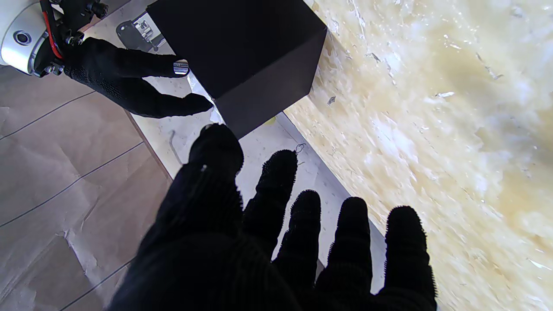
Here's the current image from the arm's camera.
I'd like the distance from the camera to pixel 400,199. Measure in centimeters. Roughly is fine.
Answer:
34 cm
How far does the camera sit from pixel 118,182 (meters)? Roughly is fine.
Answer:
0.54 m
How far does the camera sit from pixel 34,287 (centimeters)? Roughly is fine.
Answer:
45 cm
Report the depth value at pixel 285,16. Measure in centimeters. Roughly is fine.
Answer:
26 cm
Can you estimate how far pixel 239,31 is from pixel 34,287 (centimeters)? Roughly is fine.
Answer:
62 cm
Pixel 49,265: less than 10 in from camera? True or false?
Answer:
false
